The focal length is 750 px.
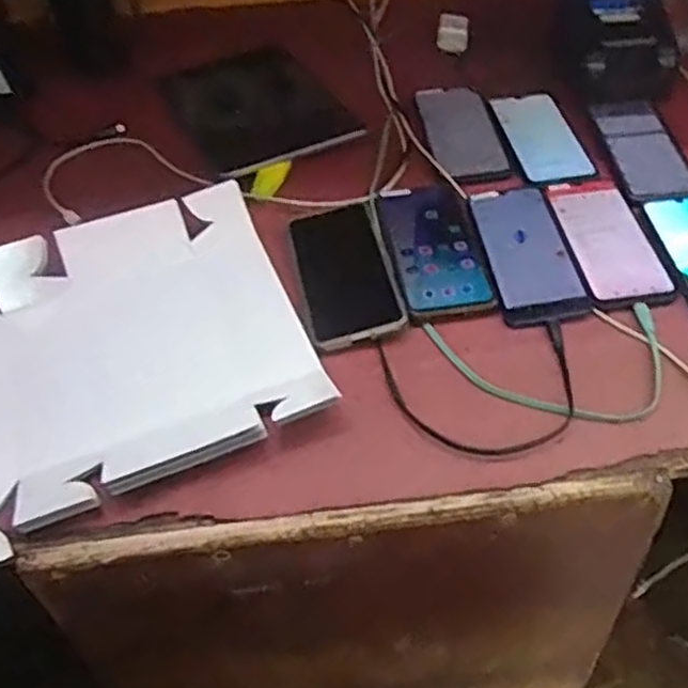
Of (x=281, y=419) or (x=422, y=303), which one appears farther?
(x=422, y=303)

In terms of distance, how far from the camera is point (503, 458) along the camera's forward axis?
532mm

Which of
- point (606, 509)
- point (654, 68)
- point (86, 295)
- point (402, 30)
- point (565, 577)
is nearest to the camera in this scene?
point (606, 509)

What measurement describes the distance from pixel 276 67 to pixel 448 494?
27.94 inches

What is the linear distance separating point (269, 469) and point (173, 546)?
79 mm

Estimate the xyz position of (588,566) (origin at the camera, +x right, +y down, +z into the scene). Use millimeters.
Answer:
(188, 170, 571)

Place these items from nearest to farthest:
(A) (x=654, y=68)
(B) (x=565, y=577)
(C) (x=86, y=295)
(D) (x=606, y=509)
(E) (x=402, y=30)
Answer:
(D) (x=606, y=509), (B) (x=565, y=577), (C) (x=86, y=295), (A) (x=654, y=68), (E) (x=402, y=30)

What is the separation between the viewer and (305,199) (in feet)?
2.402

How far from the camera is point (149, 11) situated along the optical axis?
38.71 inches

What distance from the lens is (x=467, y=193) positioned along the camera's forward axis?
2.365 ft

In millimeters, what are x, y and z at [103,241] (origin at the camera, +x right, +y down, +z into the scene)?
(-214, -93, 685)

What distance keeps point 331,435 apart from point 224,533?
0.098 m

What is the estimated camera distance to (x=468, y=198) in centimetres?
71.3

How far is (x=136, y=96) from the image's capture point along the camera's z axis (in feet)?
3.223

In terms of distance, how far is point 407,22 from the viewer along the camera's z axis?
0.921 metres

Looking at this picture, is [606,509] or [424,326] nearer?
[606,509]

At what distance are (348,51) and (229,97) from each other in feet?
0.574

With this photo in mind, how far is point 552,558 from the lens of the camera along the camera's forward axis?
554mm

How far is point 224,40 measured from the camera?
98.6 centimetres

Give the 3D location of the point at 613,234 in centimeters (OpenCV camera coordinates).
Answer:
(24.6, -10.0, 66.1)

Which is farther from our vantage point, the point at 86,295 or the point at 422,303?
the point at 86,295

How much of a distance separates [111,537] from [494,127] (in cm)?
55.9

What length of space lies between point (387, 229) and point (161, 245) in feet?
0.677
